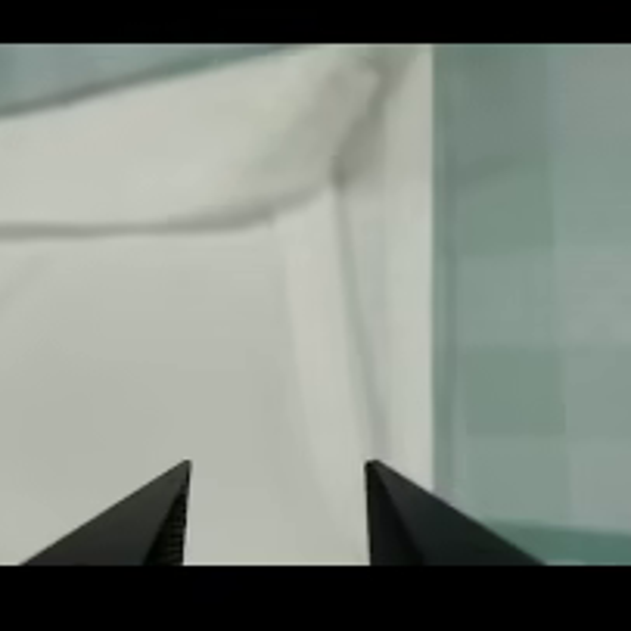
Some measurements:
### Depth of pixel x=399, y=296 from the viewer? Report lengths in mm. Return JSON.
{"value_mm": 317}

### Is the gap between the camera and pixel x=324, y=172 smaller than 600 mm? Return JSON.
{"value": true}

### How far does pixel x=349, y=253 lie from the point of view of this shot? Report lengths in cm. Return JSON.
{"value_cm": 32.6}

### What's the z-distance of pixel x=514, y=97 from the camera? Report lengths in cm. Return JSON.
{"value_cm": 27.5}

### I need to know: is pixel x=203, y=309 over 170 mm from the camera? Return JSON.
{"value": true}

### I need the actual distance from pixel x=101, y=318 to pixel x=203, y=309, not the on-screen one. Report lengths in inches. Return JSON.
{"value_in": 3.4}

